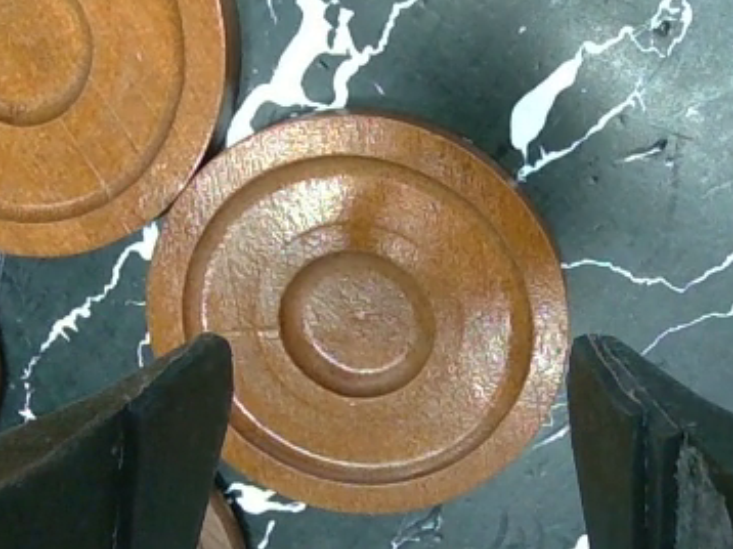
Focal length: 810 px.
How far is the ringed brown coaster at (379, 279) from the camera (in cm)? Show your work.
Real span ≈ 10.7 cm
Edges: (253, 138), (476, 485)
Span in the image = √((476 − 253)² + (485 − 138)²) = 412 px
Distance from the camera = focal length × real span / span in the image = 810 × 10.7 / 412 = 21.0 cm
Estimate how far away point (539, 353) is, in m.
0.204
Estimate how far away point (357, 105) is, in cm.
20.2
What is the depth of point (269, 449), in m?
0.220
